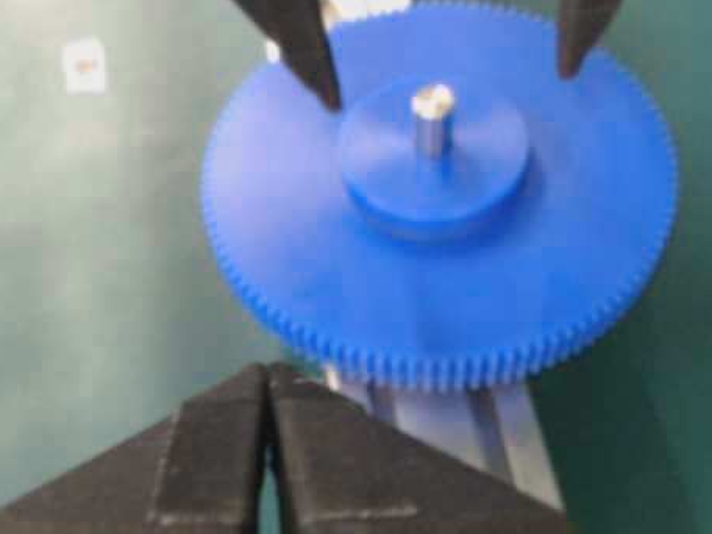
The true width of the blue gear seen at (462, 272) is 14.4 centimeters.
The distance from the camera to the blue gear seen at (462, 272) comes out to 30.1 centimeters.
